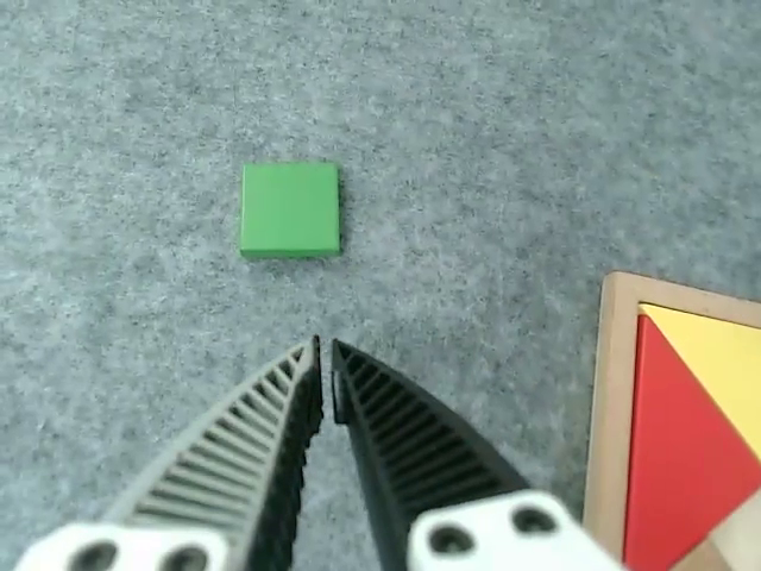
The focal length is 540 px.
Operator: How much jaw opening does the green square @ <288, 211> require? Report lengths in cm. A rough figure will do. Tell me briefly.
Robot: Edge to edge, the green square @ <288, 211> spans 3 cm.
